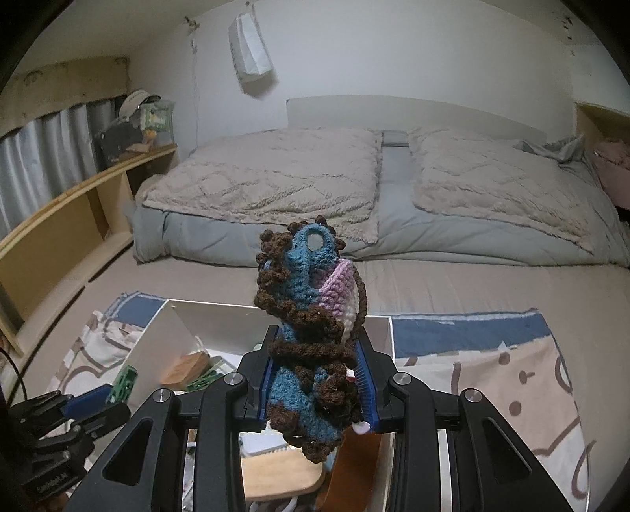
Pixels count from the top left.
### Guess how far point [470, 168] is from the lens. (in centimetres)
51.8

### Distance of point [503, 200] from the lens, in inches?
19.0

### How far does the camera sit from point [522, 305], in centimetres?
37.6

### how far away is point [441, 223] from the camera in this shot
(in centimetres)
53.1

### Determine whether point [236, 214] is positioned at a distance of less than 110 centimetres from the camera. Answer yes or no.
yes

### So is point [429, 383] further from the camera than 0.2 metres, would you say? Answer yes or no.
yes

